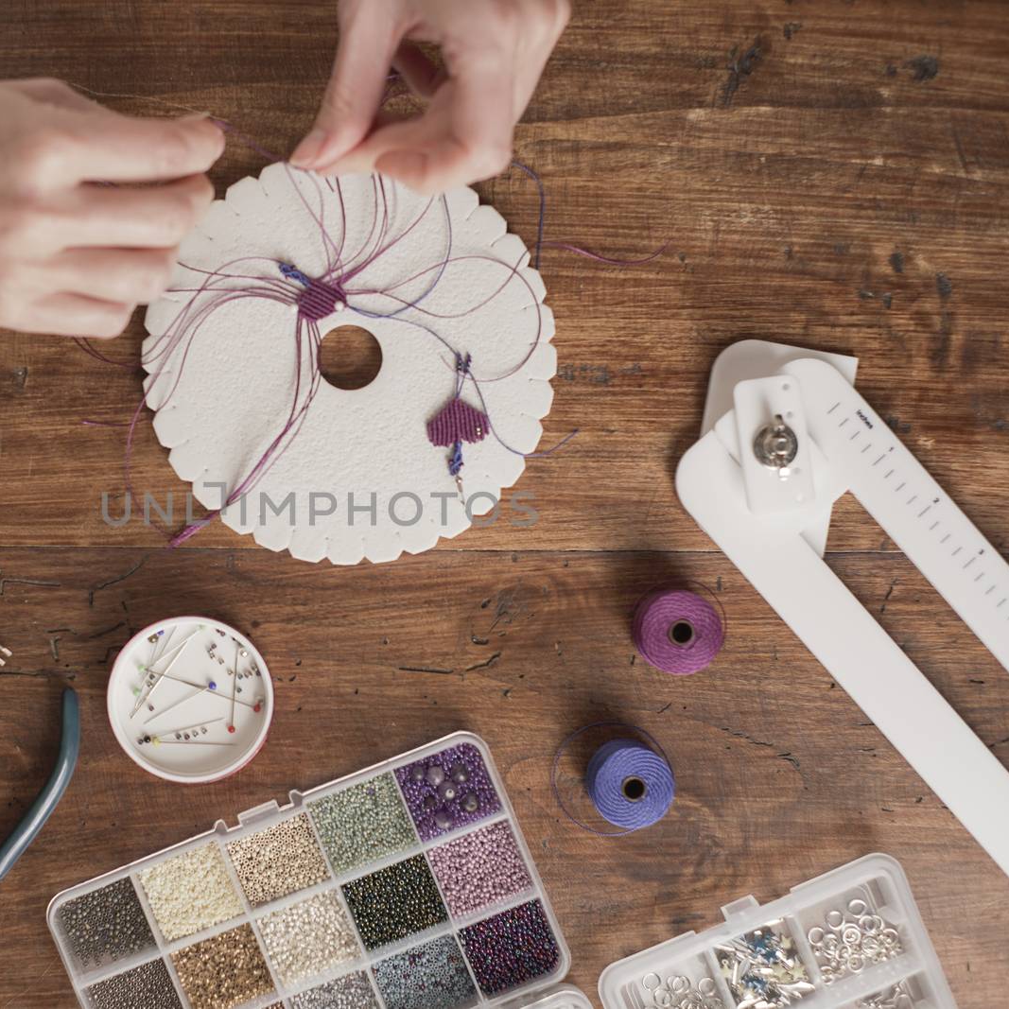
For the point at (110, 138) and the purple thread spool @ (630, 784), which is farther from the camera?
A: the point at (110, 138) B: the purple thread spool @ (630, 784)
B
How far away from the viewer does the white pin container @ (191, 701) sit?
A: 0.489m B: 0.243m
A
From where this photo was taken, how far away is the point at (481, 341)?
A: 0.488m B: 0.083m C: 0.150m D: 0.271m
A
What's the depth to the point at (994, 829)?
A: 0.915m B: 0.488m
B
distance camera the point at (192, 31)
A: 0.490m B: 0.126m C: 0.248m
A
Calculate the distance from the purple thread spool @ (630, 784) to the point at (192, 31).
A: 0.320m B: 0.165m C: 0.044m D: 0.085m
A
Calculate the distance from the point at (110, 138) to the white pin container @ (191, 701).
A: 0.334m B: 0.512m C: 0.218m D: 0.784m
C
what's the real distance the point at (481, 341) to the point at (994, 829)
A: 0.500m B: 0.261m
B
